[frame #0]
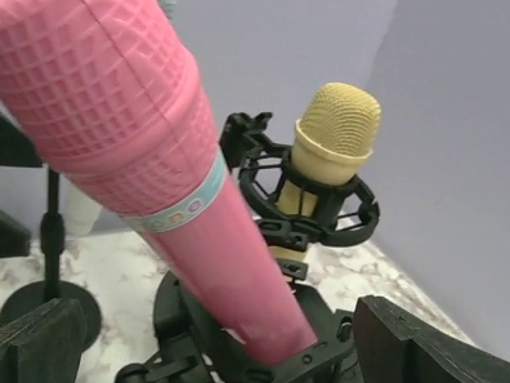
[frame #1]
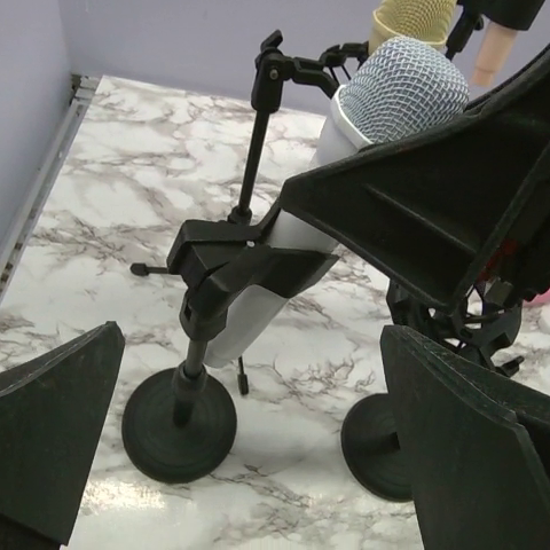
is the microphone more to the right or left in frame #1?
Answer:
right
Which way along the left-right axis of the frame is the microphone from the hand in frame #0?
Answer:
left
